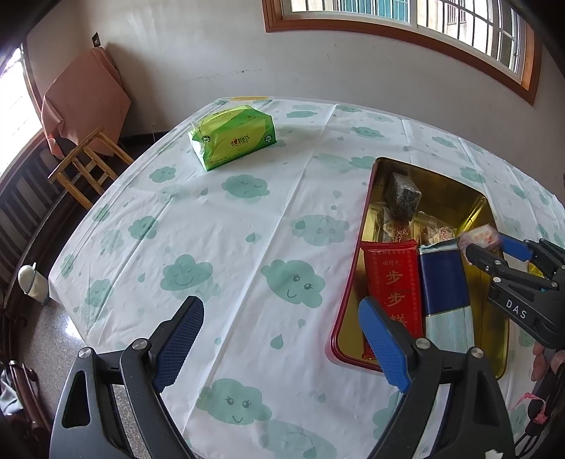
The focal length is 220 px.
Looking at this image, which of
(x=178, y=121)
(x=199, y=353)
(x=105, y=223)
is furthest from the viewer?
(x=178, y=121)

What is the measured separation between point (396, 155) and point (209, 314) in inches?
14.57

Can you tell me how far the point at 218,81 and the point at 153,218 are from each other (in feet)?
4.336

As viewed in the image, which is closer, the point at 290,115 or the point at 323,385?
the point at 323,385

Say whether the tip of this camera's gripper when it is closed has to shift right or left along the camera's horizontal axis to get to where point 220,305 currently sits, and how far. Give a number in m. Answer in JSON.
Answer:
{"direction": "left", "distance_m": 0.060}

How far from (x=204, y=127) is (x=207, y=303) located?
27.2 cm

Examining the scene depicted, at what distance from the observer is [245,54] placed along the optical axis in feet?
3.013

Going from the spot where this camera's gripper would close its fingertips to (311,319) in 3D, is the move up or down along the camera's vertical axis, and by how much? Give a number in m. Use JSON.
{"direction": "down", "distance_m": 0.038}

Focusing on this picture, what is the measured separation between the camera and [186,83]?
1.172 m

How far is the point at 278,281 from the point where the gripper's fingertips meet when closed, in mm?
82

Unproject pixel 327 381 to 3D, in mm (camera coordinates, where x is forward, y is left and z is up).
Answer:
(153, -39, -120)

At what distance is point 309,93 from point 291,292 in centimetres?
119.4

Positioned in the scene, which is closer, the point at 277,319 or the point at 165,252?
the point at 277,319

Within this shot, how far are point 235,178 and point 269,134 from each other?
0.105 metres

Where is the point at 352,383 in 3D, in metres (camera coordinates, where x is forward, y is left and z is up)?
(0.148, -0.061, -0.123)

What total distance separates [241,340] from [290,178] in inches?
8.60

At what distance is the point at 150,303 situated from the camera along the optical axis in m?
0.207

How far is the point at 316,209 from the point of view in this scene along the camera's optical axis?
0.856 ft

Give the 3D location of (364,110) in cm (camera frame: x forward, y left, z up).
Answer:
(44.0, -20.7, 31.8)

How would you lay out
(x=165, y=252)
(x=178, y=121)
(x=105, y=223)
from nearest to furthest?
(x=165, y=252), (x=105, y=223), (x=178, y=121)

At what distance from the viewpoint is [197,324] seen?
0.099 metres

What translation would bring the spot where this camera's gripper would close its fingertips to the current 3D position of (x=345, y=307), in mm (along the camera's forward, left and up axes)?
(13, -46, -13)

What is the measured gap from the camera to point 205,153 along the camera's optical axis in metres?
0.305

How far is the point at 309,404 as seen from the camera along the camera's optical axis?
0.466 feet

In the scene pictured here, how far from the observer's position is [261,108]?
0.475 metres

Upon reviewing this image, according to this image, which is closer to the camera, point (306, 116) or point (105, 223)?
point (105, 223)

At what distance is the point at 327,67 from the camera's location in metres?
0.855
